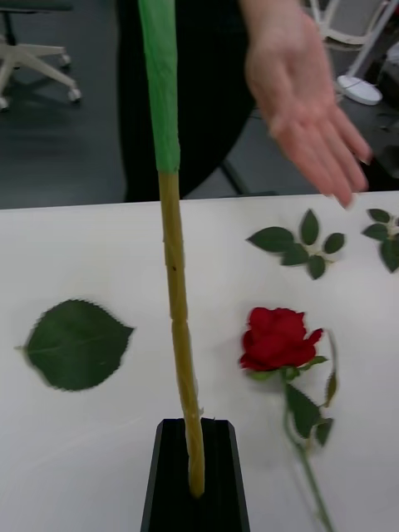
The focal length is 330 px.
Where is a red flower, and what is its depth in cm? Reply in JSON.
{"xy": [269, 341], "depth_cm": 34.1}
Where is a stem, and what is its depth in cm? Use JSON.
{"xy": [322, 510], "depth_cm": 30.7}
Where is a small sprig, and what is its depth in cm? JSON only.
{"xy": [316, 263], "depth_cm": 49.9}
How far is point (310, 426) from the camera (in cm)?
30.6
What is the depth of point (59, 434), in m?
0.292
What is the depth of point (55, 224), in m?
0.426
